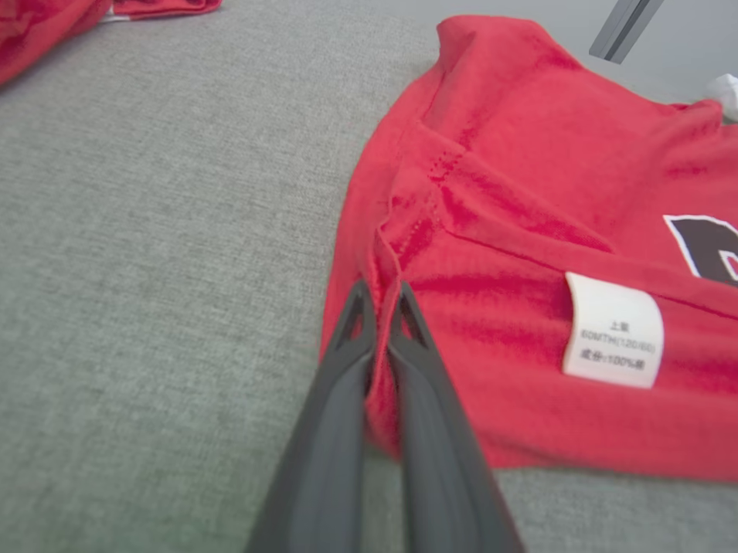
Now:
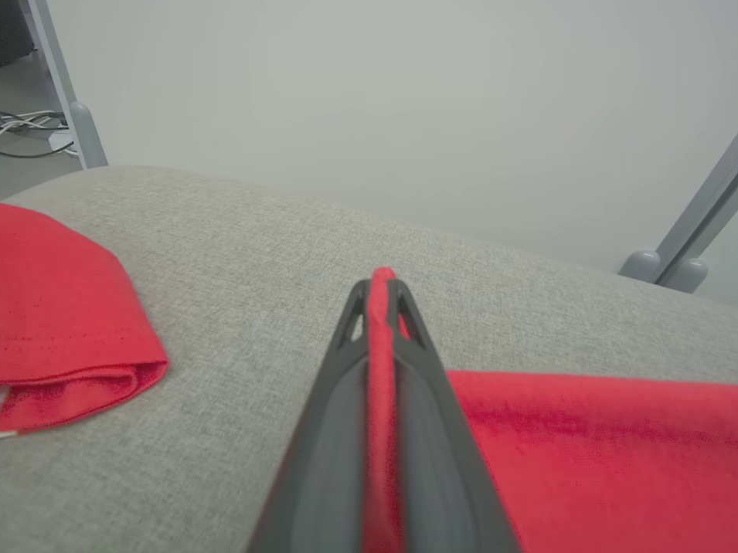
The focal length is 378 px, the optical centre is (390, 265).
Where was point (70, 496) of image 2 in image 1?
[182, 39]
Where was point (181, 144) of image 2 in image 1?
out of view
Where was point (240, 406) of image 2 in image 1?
[277, 23]
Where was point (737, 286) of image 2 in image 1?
hidden
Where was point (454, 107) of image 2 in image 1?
out of view
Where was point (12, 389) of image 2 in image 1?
out of view
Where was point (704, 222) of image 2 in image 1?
[615, 44]
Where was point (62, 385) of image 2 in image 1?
out of view
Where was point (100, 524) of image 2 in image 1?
[207, 48]
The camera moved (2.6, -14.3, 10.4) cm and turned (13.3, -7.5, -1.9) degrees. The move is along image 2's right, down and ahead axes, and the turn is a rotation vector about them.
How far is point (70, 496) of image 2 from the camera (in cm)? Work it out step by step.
Match in image 1: (182, 39)
Lens distortion: too large to triangulate
Depth ≈ 11.3 cm
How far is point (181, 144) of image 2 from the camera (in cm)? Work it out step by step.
Match in image 1: out of view, so can't triangulate
Depth ≈ 65.2 cm
